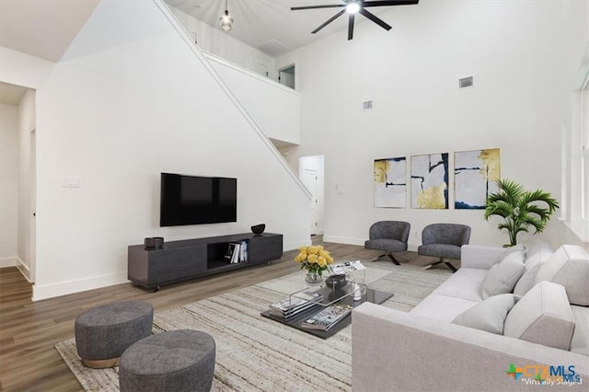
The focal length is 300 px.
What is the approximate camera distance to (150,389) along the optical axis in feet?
4.82

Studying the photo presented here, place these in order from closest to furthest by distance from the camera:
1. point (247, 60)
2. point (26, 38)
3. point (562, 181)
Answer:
point (26, 38) → point (562, 181) → point (247, 60)

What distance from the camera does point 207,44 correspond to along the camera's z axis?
24.8 feet

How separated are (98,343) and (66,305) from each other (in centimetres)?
170

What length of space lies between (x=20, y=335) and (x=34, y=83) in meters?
2.71

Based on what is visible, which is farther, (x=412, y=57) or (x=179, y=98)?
(x=412, y=57)

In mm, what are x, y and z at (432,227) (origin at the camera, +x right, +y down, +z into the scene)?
(2401, 554, 5195)

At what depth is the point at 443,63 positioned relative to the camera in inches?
237

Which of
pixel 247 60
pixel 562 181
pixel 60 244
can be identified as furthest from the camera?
pixel 247 60

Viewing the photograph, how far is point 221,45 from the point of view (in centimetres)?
784

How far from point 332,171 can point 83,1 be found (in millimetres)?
5995

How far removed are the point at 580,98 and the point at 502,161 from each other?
2.05m

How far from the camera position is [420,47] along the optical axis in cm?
630

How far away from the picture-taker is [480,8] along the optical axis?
5.63 metres

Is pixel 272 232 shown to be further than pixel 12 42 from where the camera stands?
Yes

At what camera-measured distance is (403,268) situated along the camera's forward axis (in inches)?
190

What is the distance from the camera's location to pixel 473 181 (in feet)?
18.4

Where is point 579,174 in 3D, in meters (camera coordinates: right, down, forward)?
(3.24, -0.25, 3.39)

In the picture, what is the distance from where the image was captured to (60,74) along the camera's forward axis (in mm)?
3592

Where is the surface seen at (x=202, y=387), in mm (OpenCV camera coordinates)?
(-504, 1045, 1621)

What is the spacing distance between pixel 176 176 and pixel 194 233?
1.03 meters

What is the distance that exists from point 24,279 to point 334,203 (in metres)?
6.00
